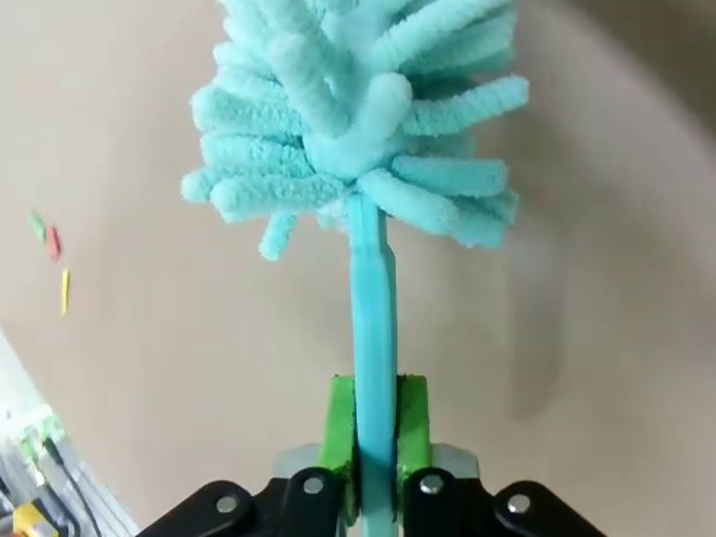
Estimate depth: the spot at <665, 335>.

roughly 18.8 centimetres

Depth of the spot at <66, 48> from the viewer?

roughly 30.2 centimetres

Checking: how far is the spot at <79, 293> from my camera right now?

roughly 32.0 centimetres

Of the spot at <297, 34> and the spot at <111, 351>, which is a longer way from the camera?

the spot at <111, 351>

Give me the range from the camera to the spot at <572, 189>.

roughly 19.6 centimetres

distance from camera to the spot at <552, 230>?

roughly 20.2 centimetres

